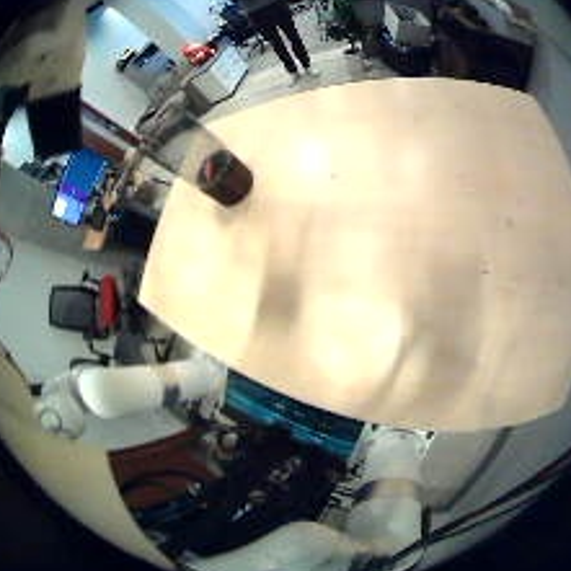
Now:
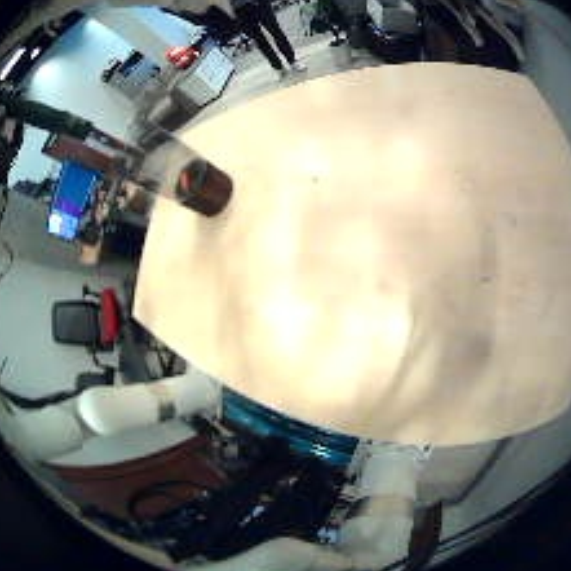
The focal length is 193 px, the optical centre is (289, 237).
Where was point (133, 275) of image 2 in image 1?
[140, 262]
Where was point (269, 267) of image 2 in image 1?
[284, 256]
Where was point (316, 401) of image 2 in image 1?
[322, 386]
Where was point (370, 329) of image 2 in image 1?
[377, 316]
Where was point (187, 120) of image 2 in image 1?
[199, 115]
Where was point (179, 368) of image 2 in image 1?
[176, 359]
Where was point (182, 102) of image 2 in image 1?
[194, 97]
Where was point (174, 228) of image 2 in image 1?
[191, 216]
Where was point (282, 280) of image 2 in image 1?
[296, 268]
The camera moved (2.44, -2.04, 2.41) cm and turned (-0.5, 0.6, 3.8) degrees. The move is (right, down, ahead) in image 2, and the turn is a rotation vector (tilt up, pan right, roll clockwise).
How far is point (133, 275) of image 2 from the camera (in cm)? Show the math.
Same point in image 1: (140, 262)
Lens distortion: too large to triangulate
Depth: about 195.4 cm
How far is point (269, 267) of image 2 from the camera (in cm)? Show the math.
Same point in image 1: (284, 256)
Lens distortion: small
Without the rotation = (284, 256) rotated by (0.5, -0.6, -3.8) degrees = (283, 255)
Disparity in x = 283 - 269 = 14 px
Pixels from centre = 283 - 289 = -6 px
Depth = (focal length * move right - pixels from centre * move ahead) / disparity = (193 * 2.44 - (-6) * 2.41) / 14 = (470.92 - (-14.46)) / 14 = 485.38 / 14 = 34.7 cm
